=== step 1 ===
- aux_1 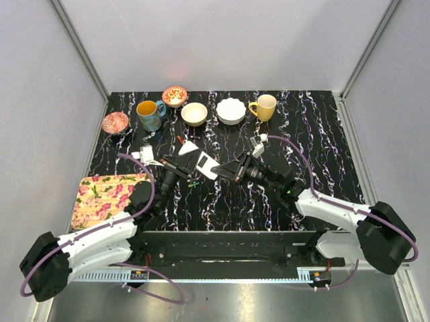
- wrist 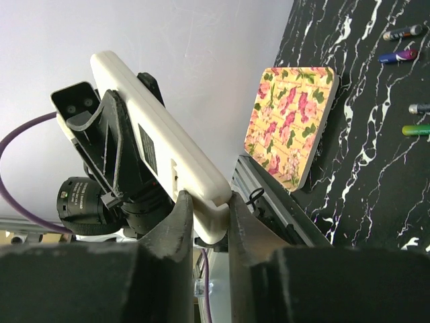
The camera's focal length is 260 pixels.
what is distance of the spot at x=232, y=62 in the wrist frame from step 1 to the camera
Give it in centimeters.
66.0
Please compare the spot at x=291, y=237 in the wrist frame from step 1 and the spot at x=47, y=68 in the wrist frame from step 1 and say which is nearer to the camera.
spot at x=291, y=237 in the wrist frame from step 1
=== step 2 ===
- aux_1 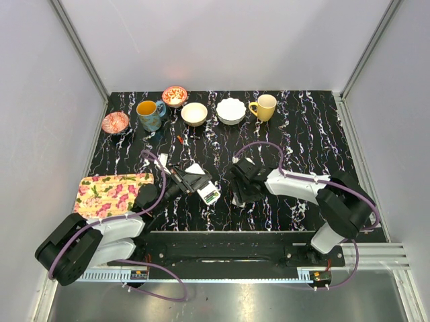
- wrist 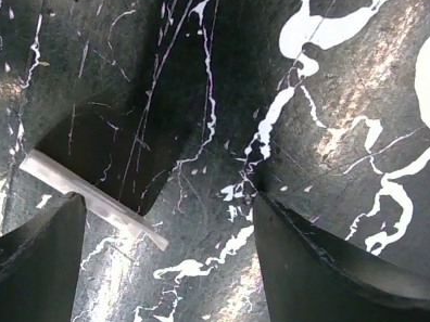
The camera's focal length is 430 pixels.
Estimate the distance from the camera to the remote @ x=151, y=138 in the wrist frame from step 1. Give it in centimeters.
14.4
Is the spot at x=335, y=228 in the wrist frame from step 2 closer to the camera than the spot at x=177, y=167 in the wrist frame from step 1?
no
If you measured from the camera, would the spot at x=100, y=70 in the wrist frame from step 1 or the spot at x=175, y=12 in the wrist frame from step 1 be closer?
spot at x=100, y=70 in the wrist frame from step 1
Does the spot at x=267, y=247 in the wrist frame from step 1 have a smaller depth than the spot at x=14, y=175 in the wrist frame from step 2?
yes
